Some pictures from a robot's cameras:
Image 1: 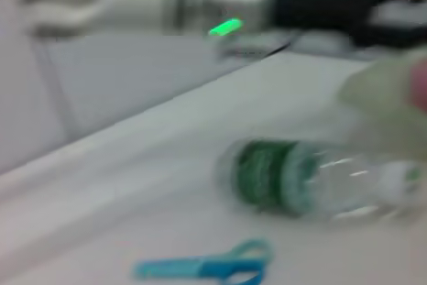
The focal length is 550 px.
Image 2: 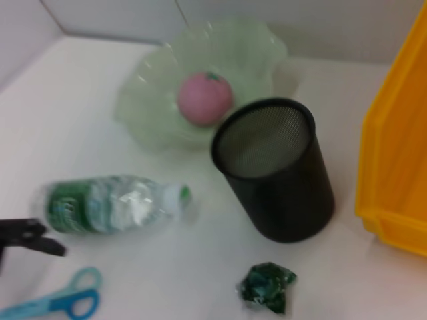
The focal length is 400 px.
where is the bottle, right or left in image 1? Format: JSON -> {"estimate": "right"}
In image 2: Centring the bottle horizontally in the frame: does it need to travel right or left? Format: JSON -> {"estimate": "right"}
